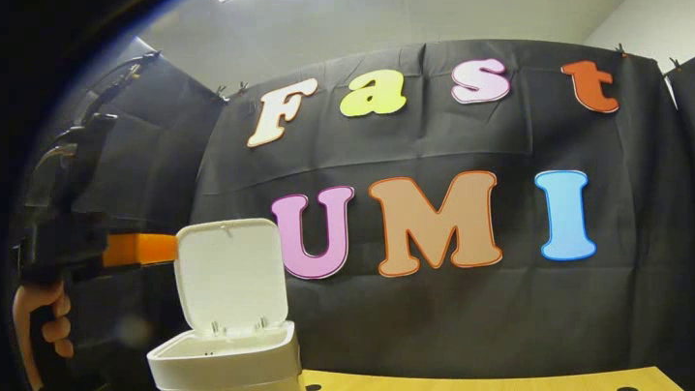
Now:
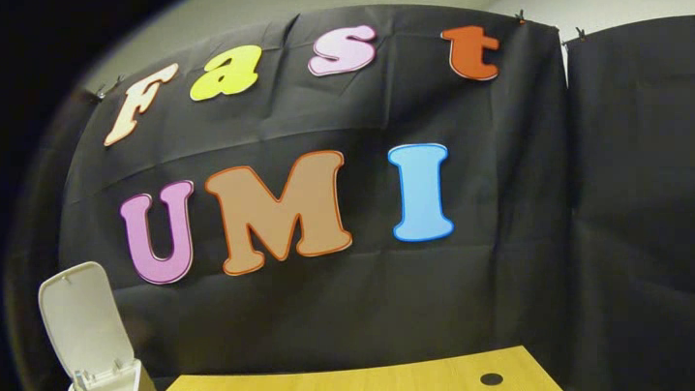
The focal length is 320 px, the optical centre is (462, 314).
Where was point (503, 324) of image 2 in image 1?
[640, 345]
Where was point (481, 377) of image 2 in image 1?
[617, 390]
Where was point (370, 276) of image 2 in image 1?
[517, 291]
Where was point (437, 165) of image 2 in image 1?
[579, 190]
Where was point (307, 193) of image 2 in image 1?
[464, 208]
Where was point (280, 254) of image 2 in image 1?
[435, 261]
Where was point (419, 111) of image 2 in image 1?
[558, 140]
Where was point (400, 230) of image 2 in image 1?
[547, 249]
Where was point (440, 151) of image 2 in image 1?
[581, 178]
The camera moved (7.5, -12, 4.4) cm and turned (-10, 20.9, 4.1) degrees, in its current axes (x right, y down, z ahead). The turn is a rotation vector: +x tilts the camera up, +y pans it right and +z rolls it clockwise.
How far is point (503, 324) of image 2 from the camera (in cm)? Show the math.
Match in image 1: (640, 345)
Lens distortion: too large to triangulate
Depth ~ 101.2 cm
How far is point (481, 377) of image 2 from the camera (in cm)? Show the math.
Match in image 1: (617, 390)
Lens distortion: too large to triangulate
Depth ~ 82.9 cm
